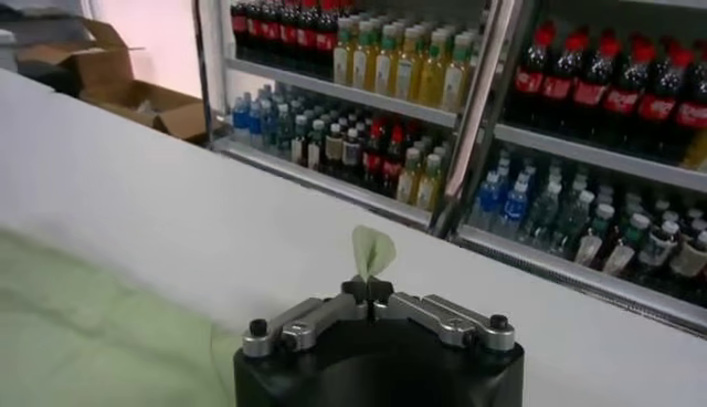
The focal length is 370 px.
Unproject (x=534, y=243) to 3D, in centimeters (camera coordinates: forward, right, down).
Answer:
(107.2, 51.8, 10.6)

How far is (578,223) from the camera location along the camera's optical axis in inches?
39.22

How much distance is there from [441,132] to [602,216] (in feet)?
1.815

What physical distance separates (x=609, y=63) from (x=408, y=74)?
48.7 centimetres

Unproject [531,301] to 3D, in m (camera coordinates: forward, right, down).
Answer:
(0.344, 0.164, 0.088)

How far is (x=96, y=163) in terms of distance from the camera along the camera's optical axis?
0.478 m

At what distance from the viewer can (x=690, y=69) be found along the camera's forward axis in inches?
31.82

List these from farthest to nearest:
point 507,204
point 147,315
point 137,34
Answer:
point 137,34 > point 507,204 > point 147,315

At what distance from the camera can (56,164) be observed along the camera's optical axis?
0.469 m

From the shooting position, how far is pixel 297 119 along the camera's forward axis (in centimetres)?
129.4

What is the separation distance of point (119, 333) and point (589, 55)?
107.4 centimetres

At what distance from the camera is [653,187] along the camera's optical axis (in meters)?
1.066

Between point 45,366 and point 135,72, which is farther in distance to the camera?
point 135,72

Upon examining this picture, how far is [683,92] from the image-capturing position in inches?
31.72

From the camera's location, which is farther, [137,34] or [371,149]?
[137,34]

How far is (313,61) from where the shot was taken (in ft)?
3.913

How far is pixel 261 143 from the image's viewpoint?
4.686ft

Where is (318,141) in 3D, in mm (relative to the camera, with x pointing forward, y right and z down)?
(1294, -138, -235)

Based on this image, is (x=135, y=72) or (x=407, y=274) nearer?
(x=407, y=274)

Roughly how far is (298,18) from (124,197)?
0.925 meters

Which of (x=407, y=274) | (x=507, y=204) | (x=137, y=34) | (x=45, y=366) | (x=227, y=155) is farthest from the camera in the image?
(x=137, y=34)

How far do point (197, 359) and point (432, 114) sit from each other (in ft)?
3.024

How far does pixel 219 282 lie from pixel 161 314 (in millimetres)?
52
